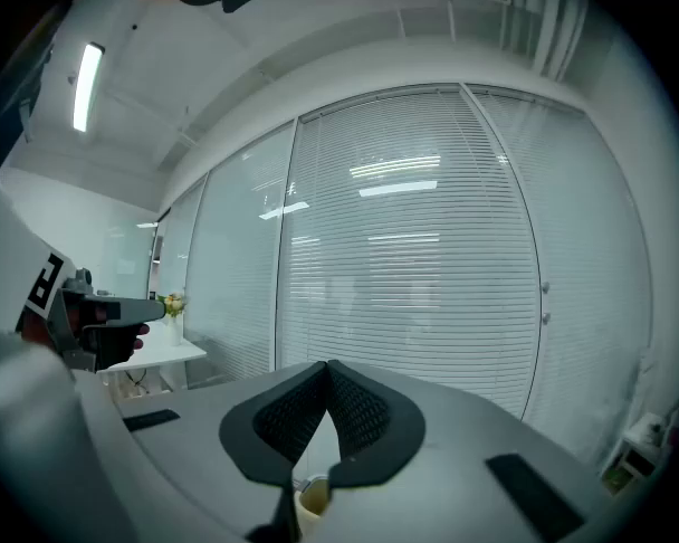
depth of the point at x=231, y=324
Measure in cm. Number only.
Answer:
72.9
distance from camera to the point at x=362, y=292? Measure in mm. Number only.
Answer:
517
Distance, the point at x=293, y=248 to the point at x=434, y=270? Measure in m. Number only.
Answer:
0.492
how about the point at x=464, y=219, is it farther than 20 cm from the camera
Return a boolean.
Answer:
True
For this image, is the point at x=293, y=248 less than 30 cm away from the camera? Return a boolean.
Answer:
False
